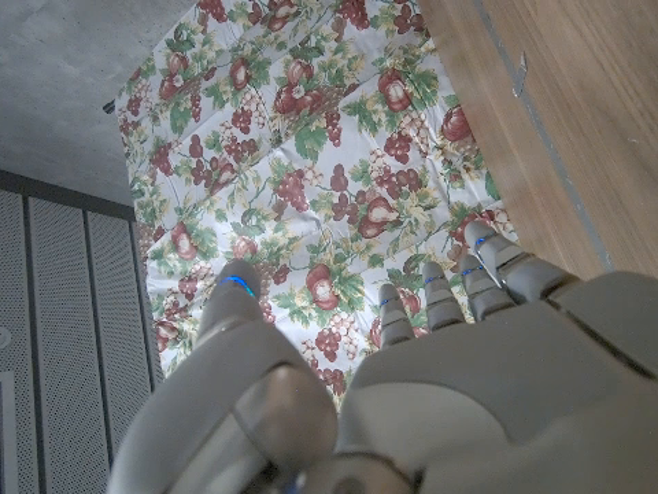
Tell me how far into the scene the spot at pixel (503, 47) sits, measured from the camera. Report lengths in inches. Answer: 11.8 inches
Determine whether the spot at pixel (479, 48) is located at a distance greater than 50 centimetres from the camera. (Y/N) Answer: N
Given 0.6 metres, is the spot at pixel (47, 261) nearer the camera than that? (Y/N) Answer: N
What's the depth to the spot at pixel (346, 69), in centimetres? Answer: 73.3 centimetres
